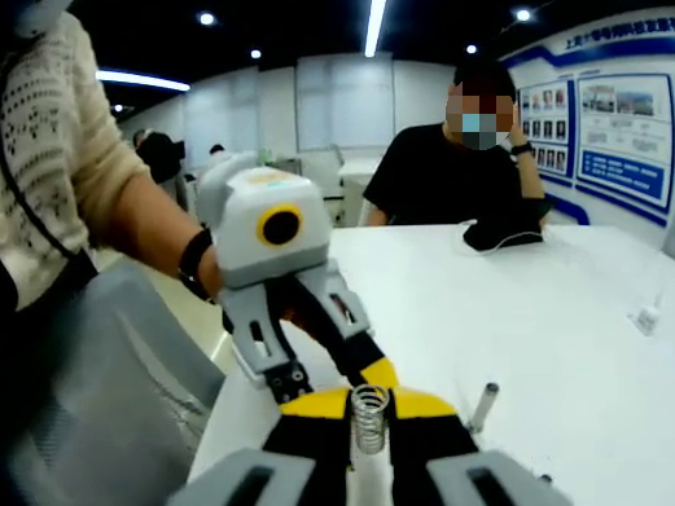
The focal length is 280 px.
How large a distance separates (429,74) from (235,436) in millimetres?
5148

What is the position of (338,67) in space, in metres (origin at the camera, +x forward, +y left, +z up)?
(3.912, 0.078, 3.176)

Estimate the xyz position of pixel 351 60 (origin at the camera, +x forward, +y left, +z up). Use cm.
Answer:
(384.4, -13.4, 332.0)

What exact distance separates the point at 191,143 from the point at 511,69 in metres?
5.600

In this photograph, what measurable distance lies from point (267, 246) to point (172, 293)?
2.598 metres

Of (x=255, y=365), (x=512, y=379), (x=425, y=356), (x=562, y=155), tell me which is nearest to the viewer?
(x=255, y=365)

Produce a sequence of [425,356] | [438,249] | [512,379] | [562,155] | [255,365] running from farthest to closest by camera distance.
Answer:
[562,155], [438,249], [425,356], [512,379], [255,365]

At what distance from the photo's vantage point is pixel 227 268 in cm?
15.5

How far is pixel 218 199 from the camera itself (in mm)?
150

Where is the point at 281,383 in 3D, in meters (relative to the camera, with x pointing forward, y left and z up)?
(0.136, 0.032, -0.071)

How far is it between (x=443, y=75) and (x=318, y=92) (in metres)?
2.215

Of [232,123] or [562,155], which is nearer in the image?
[562,155]

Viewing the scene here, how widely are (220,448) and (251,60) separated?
18.016 ft

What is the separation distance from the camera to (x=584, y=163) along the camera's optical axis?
1669 mm

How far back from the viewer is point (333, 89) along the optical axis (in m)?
4.061

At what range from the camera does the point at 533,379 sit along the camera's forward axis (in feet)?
0.678

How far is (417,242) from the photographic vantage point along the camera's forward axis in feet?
1.919

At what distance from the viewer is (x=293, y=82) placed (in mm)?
4056

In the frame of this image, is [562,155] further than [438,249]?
Yes

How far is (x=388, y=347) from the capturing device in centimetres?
29.4

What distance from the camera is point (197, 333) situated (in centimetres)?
167.3

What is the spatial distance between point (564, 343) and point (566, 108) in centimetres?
297.5

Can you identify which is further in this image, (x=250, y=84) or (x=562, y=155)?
(x=250, y=84)
